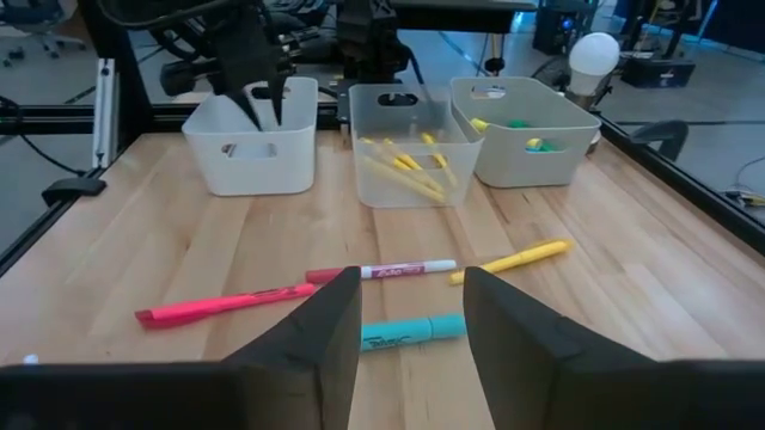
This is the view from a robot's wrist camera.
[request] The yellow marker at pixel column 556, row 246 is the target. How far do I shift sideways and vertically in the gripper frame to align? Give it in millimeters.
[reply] Right by 159 mm, then down by 101 mm
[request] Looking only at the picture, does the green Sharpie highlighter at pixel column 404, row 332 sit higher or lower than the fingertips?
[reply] Lower
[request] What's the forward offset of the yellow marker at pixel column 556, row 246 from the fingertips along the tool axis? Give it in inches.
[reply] 9.6 in
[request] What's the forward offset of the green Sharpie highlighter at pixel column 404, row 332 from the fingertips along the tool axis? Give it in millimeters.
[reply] 141 mm
